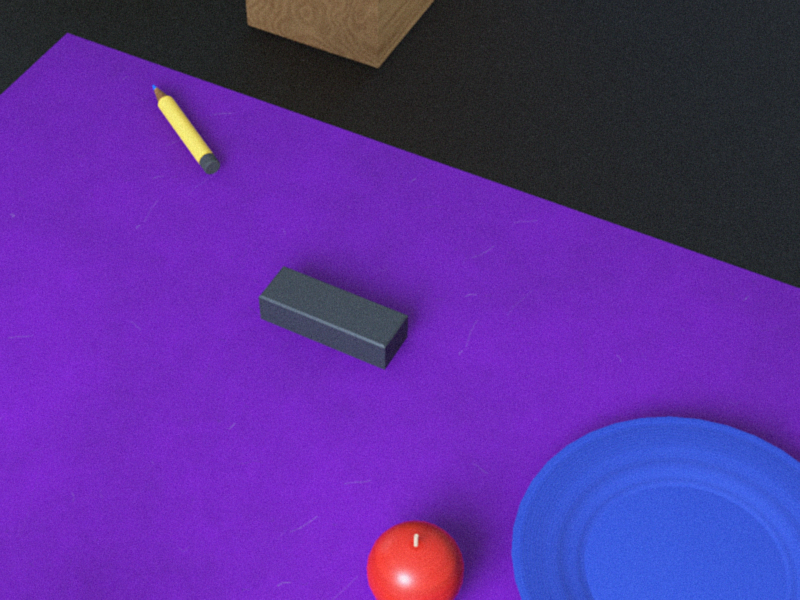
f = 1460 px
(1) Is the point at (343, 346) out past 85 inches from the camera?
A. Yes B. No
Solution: B
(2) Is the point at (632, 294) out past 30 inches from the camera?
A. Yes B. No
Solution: A
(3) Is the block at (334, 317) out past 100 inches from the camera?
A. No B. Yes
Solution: A
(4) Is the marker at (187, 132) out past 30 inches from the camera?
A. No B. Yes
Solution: B
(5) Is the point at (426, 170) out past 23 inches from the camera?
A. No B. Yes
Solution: B
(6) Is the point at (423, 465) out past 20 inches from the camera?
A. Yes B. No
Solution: A
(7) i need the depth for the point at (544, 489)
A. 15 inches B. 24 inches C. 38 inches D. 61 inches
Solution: C
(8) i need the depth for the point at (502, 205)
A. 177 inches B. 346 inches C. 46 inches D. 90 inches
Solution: C
